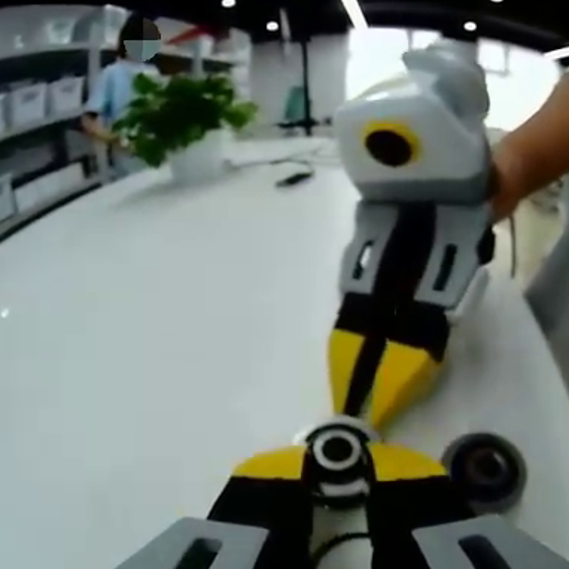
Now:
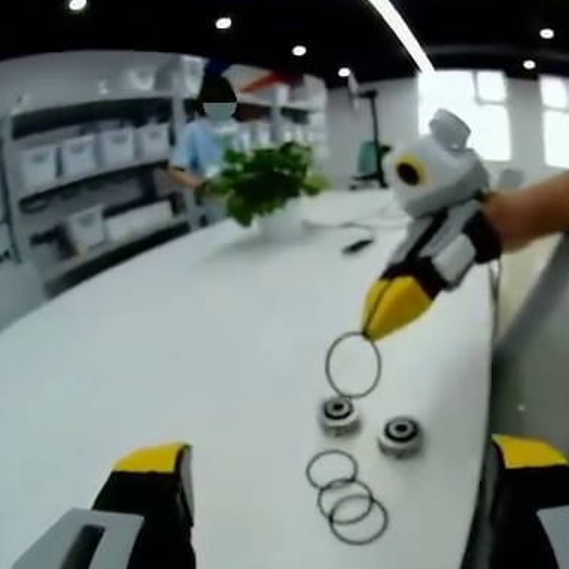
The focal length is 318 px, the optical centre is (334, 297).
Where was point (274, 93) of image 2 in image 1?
[198, 45]
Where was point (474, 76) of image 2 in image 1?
[409, 35]
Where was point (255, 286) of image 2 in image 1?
[164, 232]
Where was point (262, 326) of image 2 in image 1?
[173, 285]
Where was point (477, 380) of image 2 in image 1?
[536, 349]
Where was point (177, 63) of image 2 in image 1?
[99, 13]
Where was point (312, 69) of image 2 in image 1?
[239, 22]
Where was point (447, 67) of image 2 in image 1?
[382, 25]
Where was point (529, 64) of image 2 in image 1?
[470, 26]
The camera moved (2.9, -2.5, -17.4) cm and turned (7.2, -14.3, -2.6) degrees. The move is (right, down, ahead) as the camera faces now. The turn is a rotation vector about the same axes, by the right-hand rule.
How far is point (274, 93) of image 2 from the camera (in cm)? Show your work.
Same point in image 1: (198, 45)
Lens distortion: too large to triangulate
Estimated depth ≈ 309.4 cm
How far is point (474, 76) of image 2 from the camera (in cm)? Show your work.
Same point in image 1: (409, 35)
Lens distortion: too large to triangulate
Estimated depth ≈ 379.9 cm
